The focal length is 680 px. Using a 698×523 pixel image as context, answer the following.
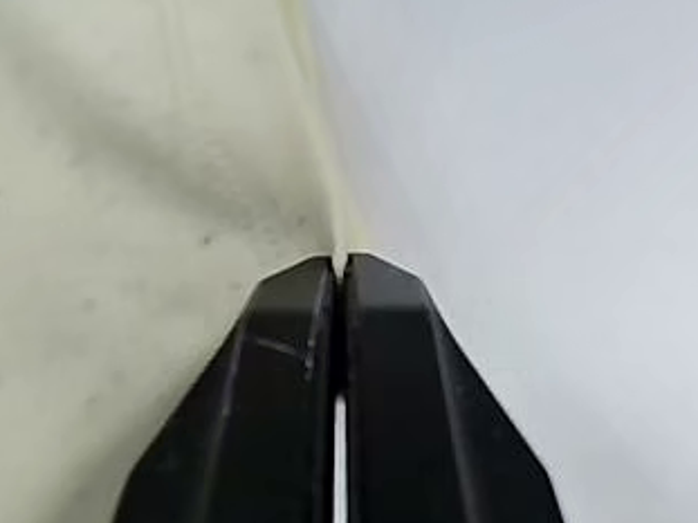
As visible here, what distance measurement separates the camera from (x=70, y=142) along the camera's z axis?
122 mm

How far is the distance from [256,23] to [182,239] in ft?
0.132

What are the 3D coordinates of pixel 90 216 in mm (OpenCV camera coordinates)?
(-46, -8, 120)

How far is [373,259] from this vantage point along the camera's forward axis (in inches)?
3.85

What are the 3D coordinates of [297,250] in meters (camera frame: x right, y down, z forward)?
(-0.009, -0.002, 0.113)

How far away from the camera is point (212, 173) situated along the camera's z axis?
4.50 inches

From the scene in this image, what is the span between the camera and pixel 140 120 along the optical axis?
0.117 meters

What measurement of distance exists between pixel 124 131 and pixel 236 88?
0.021 meters

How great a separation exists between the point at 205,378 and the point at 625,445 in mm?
77

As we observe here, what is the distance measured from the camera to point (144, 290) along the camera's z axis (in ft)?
0.382

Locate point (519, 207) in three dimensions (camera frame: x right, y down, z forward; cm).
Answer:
(2.9, -0.9, 11.7)

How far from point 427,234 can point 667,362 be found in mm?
45

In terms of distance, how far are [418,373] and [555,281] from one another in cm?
5.7

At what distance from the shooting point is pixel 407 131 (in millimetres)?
115

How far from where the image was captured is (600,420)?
0.115 meters

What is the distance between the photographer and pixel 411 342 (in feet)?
0.238

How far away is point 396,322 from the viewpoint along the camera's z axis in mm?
75
